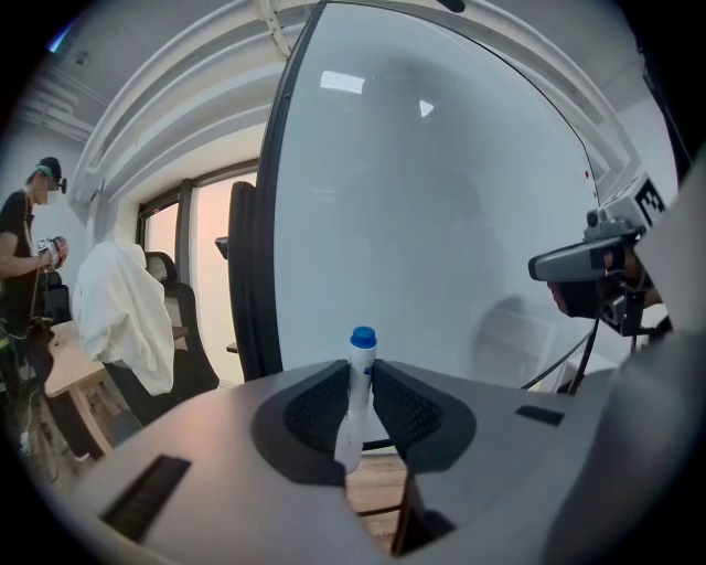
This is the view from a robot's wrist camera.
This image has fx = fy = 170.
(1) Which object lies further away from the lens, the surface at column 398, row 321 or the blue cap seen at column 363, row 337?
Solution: surface at column 398, row 321
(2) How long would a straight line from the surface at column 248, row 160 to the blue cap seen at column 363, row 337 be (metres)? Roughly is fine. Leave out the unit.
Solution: 1.38
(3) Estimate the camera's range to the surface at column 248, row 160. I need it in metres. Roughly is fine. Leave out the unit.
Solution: 0.88
